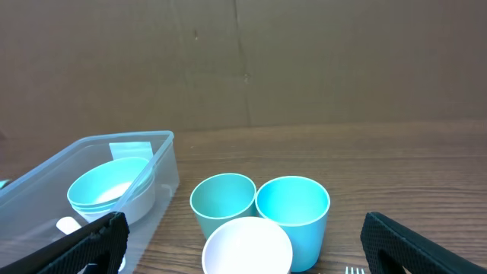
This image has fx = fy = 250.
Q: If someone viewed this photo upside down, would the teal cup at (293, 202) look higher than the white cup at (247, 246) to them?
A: No
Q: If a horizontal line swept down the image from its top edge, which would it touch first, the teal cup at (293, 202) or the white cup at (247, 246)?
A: The teal cup
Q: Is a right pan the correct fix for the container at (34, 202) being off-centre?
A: No
